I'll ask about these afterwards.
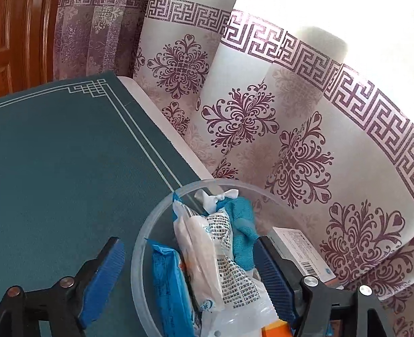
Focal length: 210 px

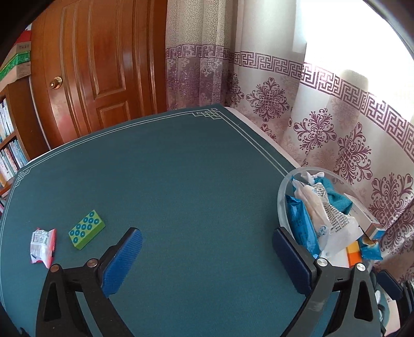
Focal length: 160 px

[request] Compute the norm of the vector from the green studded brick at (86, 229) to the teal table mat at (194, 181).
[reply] Just about 185 millimetres.
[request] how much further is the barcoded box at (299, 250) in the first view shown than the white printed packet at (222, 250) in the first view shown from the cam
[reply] By about 33 millimetres.
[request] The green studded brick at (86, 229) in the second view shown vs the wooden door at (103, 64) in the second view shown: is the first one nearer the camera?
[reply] Yes.
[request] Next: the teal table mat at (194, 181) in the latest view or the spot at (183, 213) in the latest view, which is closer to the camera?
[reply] The spot at (183, 213) in the latest view.
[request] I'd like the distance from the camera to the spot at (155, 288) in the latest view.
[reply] Depth: 147 millimetres.
